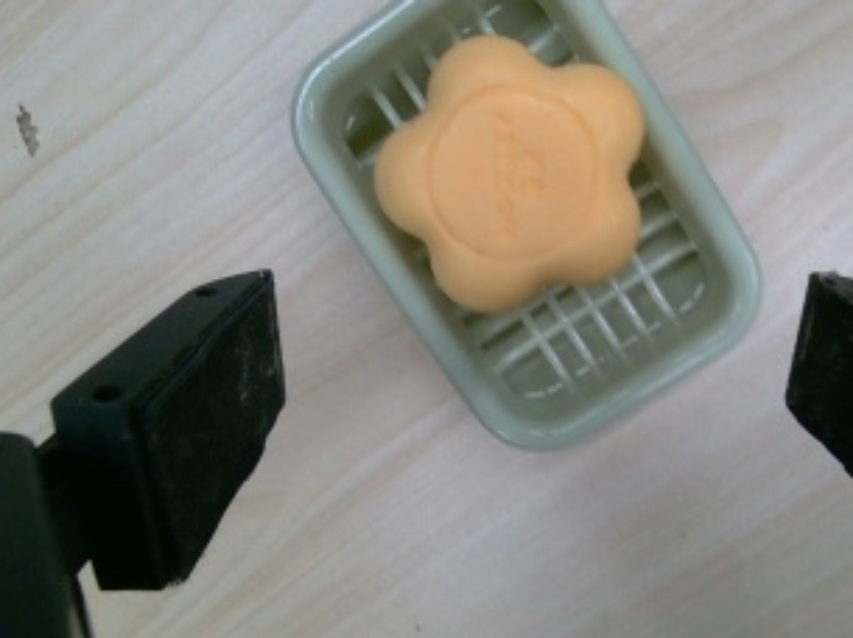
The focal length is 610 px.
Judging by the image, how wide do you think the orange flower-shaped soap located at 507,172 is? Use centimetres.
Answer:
Probably around 5.9 cm.
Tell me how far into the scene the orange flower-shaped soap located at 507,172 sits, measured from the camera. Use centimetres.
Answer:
Close to 13.5 cm.
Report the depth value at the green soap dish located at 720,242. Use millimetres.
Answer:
155 mm or so.
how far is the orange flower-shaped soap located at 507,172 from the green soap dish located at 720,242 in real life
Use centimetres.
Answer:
6.0 cm
